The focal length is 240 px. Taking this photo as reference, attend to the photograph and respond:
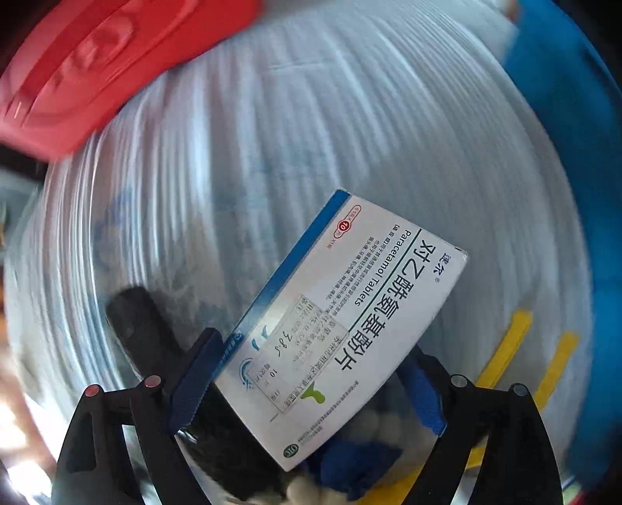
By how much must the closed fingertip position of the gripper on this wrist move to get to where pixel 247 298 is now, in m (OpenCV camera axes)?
(-0.036, -0.016, 0.011)

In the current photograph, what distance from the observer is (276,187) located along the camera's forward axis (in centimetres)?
14.2

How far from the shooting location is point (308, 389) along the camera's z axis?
8.3 centimetres

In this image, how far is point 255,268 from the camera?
14.1cm

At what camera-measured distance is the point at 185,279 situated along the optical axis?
0.480 feet

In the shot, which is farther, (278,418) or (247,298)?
(247,298)

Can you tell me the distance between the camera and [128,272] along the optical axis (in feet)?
0.51

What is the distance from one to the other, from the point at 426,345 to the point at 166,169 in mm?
223

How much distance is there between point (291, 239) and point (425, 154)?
4.12 inches

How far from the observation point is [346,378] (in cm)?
7.9

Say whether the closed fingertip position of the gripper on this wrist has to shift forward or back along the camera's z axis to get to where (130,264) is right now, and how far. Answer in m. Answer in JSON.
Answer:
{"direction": "forward", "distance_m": 0.025}

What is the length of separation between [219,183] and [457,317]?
0.577 ft

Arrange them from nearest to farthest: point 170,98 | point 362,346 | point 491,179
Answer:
point 362,346
point 491,179
point 170,98

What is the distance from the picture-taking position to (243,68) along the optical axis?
15.4cm

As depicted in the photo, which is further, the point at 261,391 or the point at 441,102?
the point at 441,102

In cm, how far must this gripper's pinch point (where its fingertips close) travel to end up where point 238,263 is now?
5.8

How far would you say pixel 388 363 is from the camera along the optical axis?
0.244 ft

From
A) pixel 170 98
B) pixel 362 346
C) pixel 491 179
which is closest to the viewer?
pixel 362 346

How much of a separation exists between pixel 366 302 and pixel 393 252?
0.068 ft

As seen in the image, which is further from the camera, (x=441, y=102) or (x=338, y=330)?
(x=441, y=102)

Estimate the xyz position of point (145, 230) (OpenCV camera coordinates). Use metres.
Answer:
(-0.124, -0.027, 0.154)

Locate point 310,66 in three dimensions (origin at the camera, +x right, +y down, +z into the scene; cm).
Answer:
(0.4, -16.3, 14.6)

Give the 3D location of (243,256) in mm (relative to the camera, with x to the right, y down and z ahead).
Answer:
(-38, -5, 142)

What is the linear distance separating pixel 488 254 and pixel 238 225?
0.16 meters

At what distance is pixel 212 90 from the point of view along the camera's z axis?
0.512ft

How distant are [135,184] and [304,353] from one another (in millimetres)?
191

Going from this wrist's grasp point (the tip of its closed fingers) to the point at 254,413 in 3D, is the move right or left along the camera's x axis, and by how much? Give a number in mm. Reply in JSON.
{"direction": "left", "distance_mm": 24}
